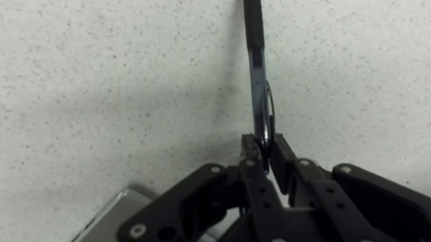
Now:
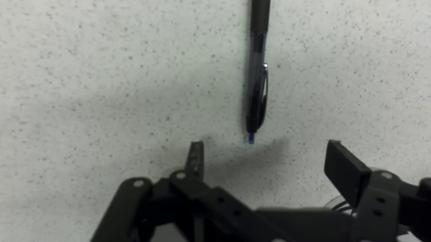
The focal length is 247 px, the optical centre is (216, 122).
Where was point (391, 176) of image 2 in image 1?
on the gripper
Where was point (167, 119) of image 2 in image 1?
[147, 115]
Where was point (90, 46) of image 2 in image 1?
[77, 44]
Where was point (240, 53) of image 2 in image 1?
[218, 58]
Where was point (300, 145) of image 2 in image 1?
hidden
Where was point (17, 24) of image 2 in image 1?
[9, 18]
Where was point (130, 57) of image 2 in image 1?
[114, 56]
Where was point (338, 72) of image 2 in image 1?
[308, 81]
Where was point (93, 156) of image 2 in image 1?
[74, 146]
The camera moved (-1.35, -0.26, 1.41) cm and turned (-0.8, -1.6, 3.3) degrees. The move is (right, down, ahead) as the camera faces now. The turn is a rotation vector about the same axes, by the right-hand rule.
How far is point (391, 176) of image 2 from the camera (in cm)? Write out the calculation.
Same point in image 1: it moves with the camera, so can't triangulate
Depth ≈ 11.5 cm
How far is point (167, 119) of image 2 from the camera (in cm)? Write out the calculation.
Same point in image 1: (147, 115)
Lens distortion: small
Without the rotation = (147, 115) rotated by (0.8, 1.6, -3.3) degrees = (154, 115)
Disparity in x = 154 - 167 = -13 px
Pixels from centre = 154 - 216 = -62 px
Depth = (focal length · move right - pixels from centre · move ahead) / disparity = (247 · (-1.35) - (-62) · 1.41) / (-13) = (-333.45 - (-87.42)) / (-13) = -246.03 / (-13) = 18.9 cm
